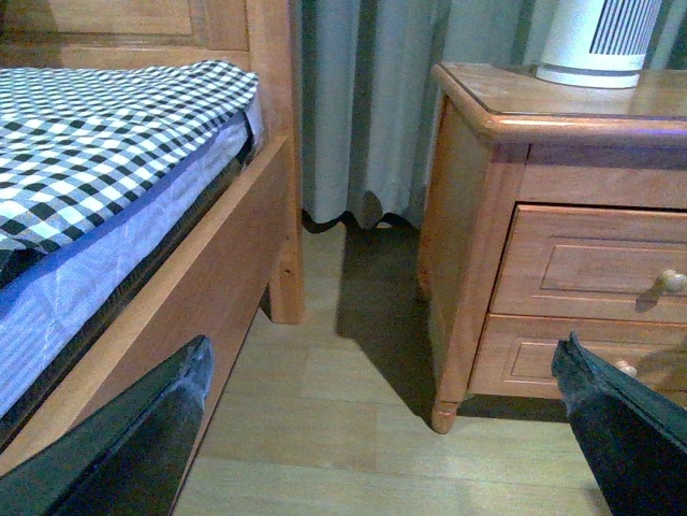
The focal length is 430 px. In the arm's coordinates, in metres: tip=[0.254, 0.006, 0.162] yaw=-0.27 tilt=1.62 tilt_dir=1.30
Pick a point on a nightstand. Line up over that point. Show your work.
Nightstand: at (472, 214)
Where the gripper would land: below the image
Offset right in the image ≈ 0.140 m
Offset up in the image ≈ 0.369 m
Image right, in the arm's axes = (cos(yaw), sin(yaw)) = (cos(-0.27), sin(-0.27)) = (0.964, -0.267)
Image up, in the arm's axes = (-sin(yaw), cos(yaw)) = (0.267, 0.964)
Move = offset right · image right + offset up · image up = 0.140 · (0.964, -0.267) + 0.369 · (0.267, 0.964) = (0.233, 0.318) m
New position = tip + move = (0.254, 0.006) + (0.233, 0.318) = (0.487, 0.324) m
Length of the move = √(0.233² + 0.318²) = 0.394 m
Already lined up (within 0.02 m)? 0.394 ≥ 0.02, so no
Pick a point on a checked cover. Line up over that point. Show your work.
Checked cover: at (97, 129)
Where the gripper would land: below the image
Offset right in the image ≈ -0.209 m
Offset up in the image ≈ 0.277 m
Image right, in the arm's axes = (cos(yaw), sin(yaw)) = (cos(-0.27), sin(-0.27)) = (0.964, -0.267)
Image up, in the arm's axes = (-sin(yaw), cos(yaw)) = (0.267, 0.964)
Move = offset right · image right + offset up · image up = -0.209 · (0.964, -0.267) + 0.277 · (0.267, 0.964) = (-0.128, 0.323) m
New position = tip + move = (0.254, 0.006) + (-0.128, 0.323) = (0.126, 0.329) m
Length of the move = √((-0.128)² + 0.323²) = 0.347 m
Already lined up (within 0.02 m)? 0.347 ≥ 0.02, so no
